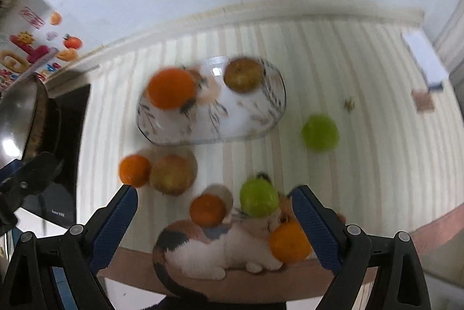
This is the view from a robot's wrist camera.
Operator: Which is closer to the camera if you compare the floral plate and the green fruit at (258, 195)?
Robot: green fruit
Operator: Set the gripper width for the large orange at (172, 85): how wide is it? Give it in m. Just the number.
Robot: 0.084
